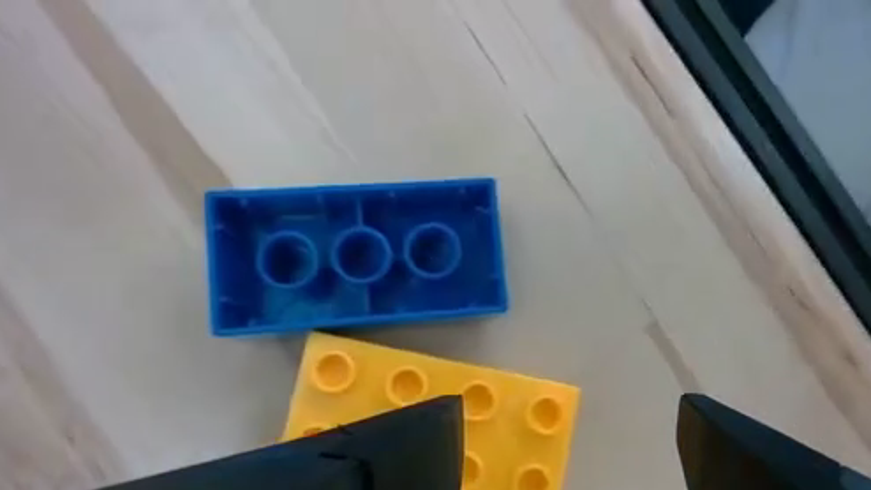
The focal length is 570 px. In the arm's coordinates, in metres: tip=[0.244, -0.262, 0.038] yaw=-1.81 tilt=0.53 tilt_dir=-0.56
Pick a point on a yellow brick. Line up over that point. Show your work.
Yellow brick: pixel (478, 423)
Going straight down, the gripper lands at: (549, 420)
Gap right in the image ~ -0.016 m
Gap up in the image ~ -0.001 m
Image right, in the arm's axes = (cos(yaw), sin(yaw)) = (cos(-1.81), sin(-1.81)) = (-0.237, -0.972)
Image up, in the arm's axes = (-sin(yaw), cos(yaw)) = (0.972, -0.237)
Move = gap right * image right + gap up * image up = -0.016 * (-0.237, -0.972) + (-0.001) * (0.972, -0.237) = (0.003, 0.016) m
New position = tip + move = (0.244, -0.262) + (0.003, 0.016) = (0.247, -0.246) m
Length of the move = sqrt(0.003**2 + 0.016**2) = 0.016 m
Lined up before moving (within 0.02 m)? 0.016 < 0.02, so yes
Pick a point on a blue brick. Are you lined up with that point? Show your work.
Blue brick: pixel (357, 256)
Going straight down, the gripper lands at: (549, 420)
Gap right in the image ~ -0.044 m
Gap up in the image ~ 0.037 m
Image right, in the arm's axes = (cos(yaw), sin(yaw)) = (cos(-1.81), sin(-1.81)) = (-0.237, -0.972)
Image up, in the arm's axes = (-sin(yaw), cos(yaw)) = (0.972, -0.237)
Move = gap right * image right + gap up * image up = -0.044 * (-0.237, -0.972) + 0.037 * (0.972, -0.237) = (0.046, 0.034) m
New position = tip + move = (0.244, -0.262) + (0.046, 0.034) = (0.290, -0.228) m
Length of the move = sqrt(0.046**2 + 0.034**2) = 0.057 m
Lined up (within 0.02 m)? 0.057 >= 0.02, so no
